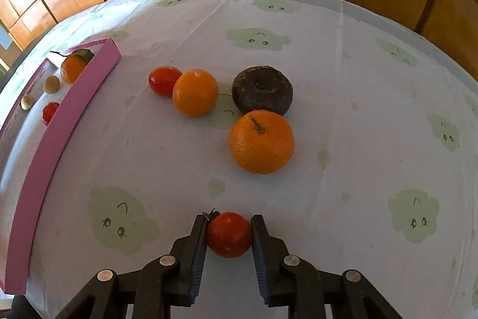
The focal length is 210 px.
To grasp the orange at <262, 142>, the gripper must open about 0.038 m.
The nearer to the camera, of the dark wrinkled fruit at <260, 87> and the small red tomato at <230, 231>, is the small red tomato.
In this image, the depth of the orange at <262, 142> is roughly 0.112 m.
